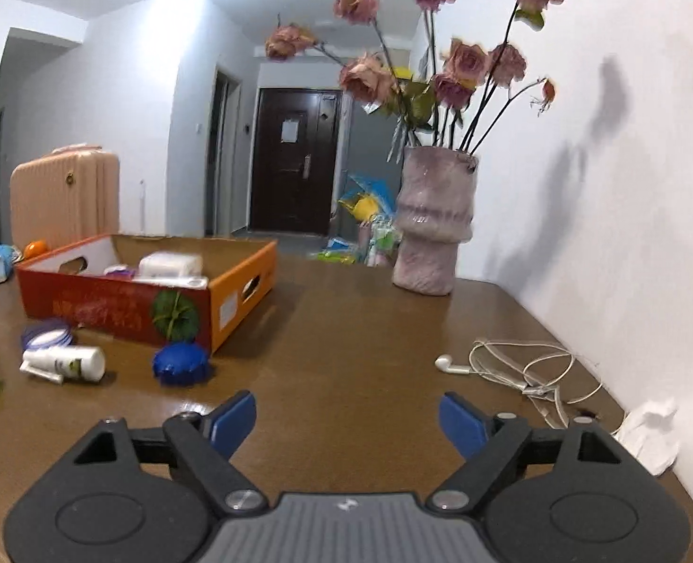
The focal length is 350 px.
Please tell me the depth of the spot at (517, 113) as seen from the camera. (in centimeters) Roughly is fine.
65 cm
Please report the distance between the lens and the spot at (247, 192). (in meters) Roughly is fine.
4.70 m
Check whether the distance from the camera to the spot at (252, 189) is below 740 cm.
Yes
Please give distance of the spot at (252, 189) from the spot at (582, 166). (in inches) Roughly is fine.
188 in
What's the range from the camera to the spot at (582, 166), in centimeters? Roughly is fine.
41 cm
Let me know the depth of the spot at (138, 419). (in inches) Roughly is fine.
8 in
